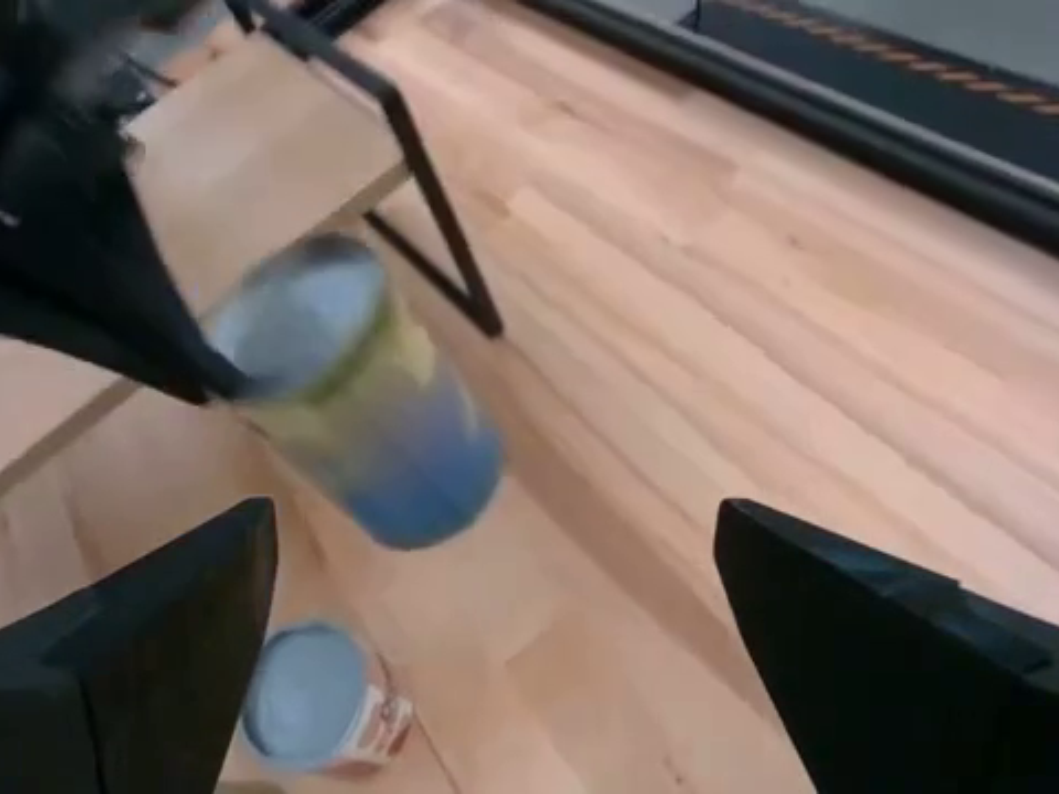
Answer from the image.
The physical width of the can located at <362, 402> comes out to 59 millimetres.
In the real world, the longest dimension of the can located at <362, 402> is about 116 millimetres.
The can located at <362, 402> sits 215 millimetres from the camera.
